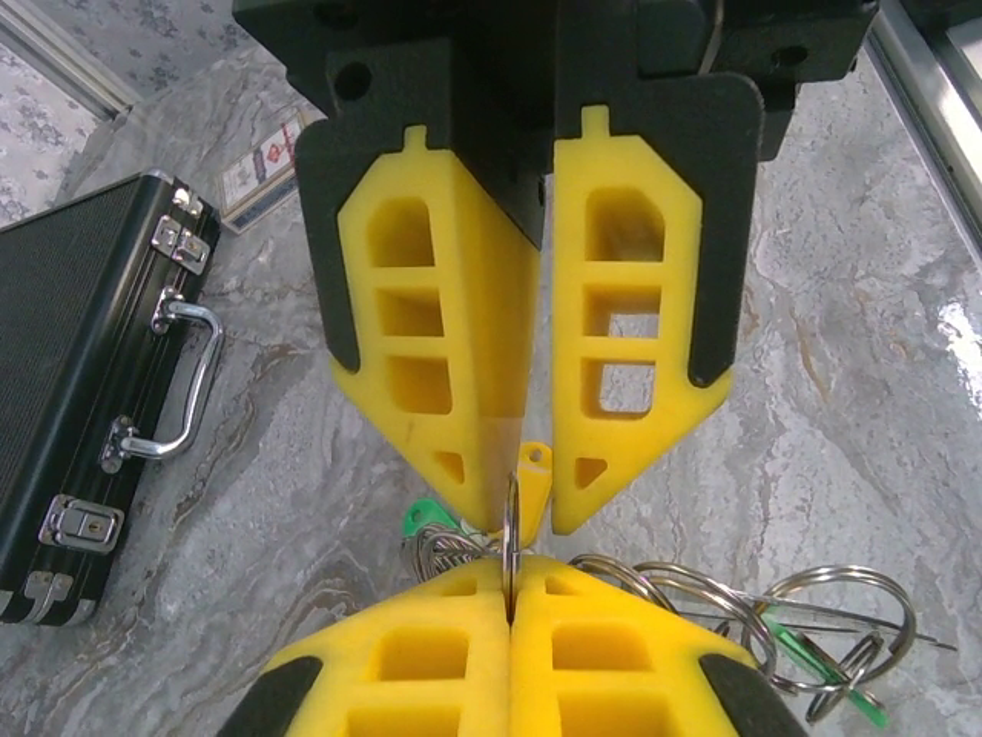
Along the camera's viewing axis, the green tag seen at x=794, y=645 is 188 mm out.
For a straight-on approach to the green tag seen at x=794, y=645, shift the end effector 91 mm right and 88 mm down.
